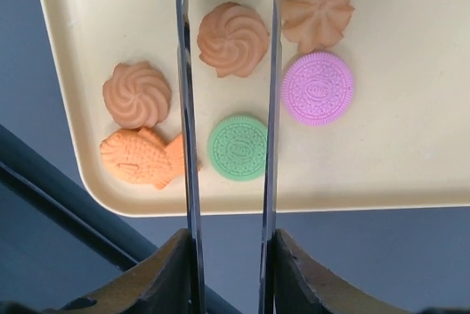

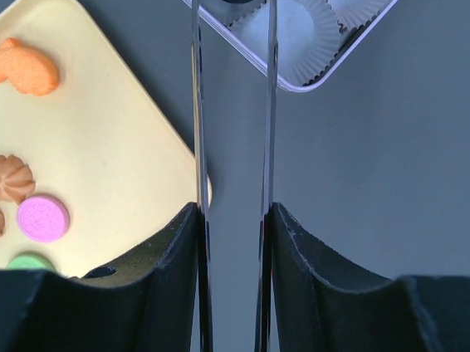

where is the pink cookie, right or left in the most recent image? left
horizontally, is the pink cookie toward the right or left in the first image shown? right
